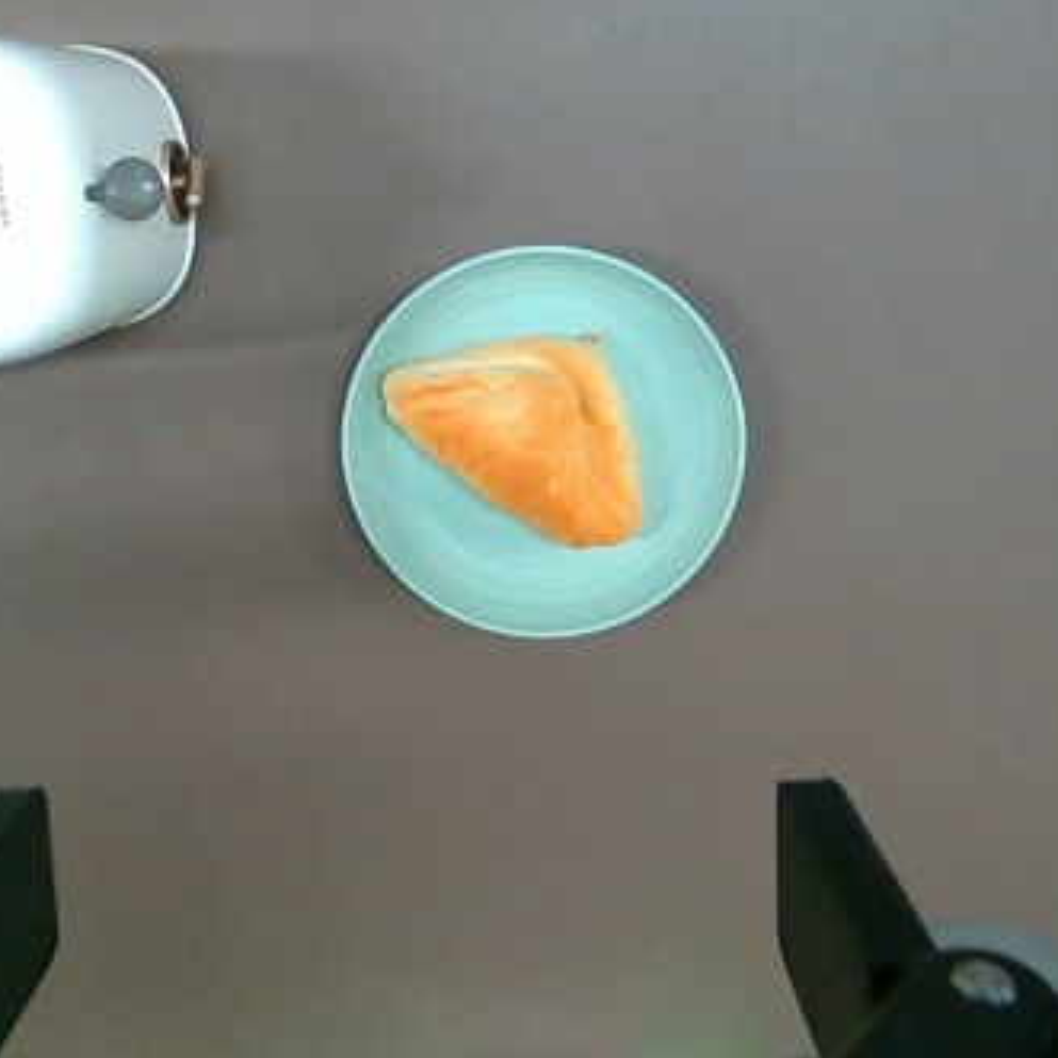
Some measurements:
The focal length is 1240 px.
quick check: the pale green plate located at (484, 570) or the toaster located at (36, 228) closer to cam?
the toaster
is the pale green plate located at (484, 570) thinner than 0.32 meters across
yes
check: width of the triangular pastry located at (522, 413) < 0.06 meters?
no
